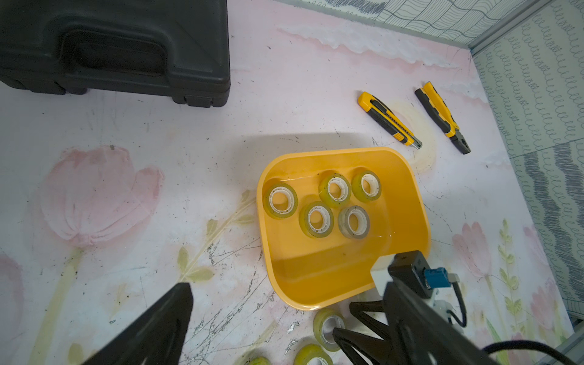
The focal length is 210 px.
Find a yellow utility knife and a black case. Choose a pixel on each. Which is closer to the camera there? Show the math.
Yellow utility knife: pixel (378, 110), depth ≈ 38.4 cm
Black case: pixel (153, 47), depth ≈ 23.5 cm
Depths: 23.5 < 38.4
Closer to the camera: black case
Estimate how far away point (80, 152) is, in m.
0.232
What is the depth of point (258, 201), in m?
0.224
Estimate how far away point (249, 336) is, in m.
0.244
